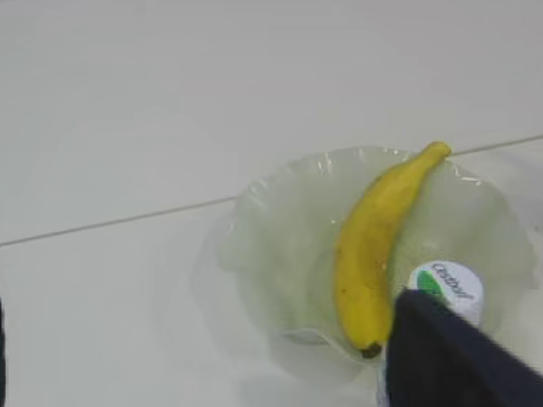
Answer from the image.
fingertips to the banana ... 0.443 meters
fingertips to the bottle ... 0.229 meters
